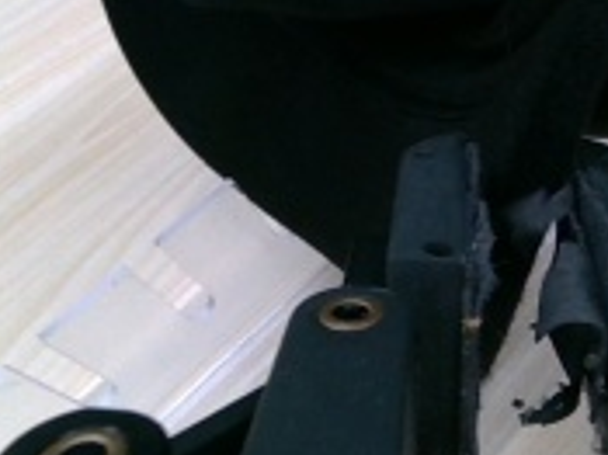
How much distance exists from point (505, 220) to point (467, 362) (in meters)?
0.026

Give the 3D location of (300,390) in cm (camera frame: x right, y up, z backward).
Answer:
(0.0, -1.3, -6.5)

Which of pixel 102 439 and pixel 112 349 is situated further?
pixel 112 349

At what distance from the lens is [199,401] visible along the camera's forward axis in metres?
0.269

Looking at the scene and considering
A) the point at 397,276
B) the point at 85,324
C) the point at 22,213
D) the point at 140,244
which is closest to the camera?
the point at 397,276

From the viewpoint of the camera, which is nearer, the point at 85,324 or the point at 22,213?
the point at 85,324

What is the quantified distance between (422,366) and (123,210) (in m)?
0.277

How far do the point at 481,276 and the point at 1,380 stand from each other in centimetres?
17.3

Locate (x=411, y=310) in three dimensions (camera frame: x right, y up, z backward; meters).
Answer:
(0.011, -0.008, -0.074)

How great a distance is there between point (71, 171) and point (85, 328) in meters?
0.151

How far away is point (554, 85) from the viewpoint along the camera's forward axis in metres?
0.083

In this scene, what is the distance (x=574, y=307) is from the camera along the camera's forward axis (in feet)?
0.270

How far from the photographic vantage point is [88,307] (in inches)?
8.94

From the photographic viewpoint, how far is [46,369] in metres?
0.235

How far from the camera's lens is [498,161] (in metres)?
0.096

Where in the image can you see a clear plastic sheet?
[88,328]

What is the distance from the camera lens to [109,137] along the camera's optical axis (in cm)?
37.2

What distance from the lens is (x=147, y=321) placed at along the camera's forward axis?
0.797 feet
